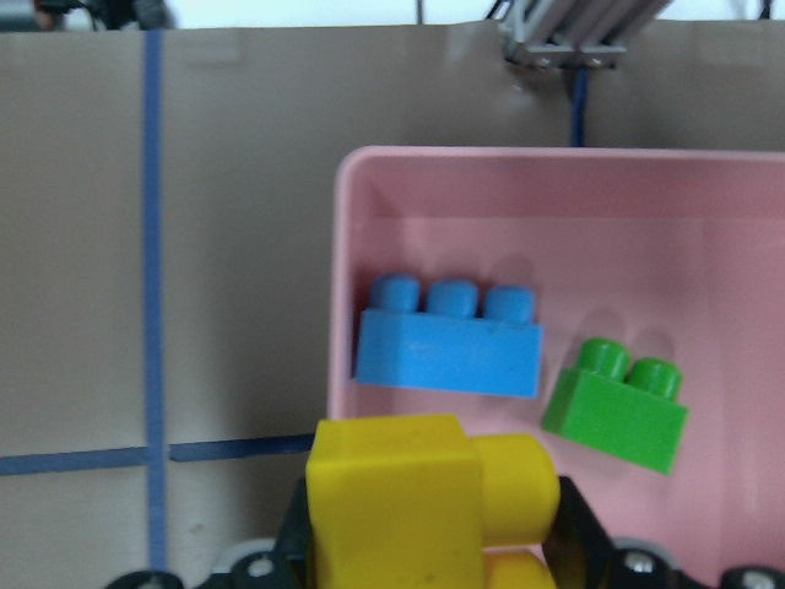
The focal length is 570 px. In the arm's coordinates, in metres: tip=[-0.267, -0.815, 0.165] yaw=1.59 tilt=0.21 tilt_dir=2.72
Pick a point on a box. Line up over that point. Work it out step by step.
Box: pixel (650, 250)
Going straight down, the gripper lands at: (439, 500)
Offset right in the image ≈ 0.155 m
Offset up in the image ≈ 0.095 m
Image right, in the arm's axes = (cos(yaw), sin(yaw)) = (cos(1.59), sin(1.59)) = (-0.019, 1.000)
Image up, in the arm's axes = (-sin(yaw), cos(yaw)) = (-1.000, -0.019)
Move = offset right × image right + offset up × image up = 0.155 × (-0.019, 1.000) + 0.095 × (-1.000, -0.019) = (-0.098, 0.153) m
Goal = tip + move = (-0.267, -0.815) + (-0.098, 0.153) = (-0.365, -0.662) m
Length of the move = √((-0.098)² + 0.153²) = 0.182 m
Lined up before moving (within 0.02 m)? 0.182 ≥ 0.02, so no
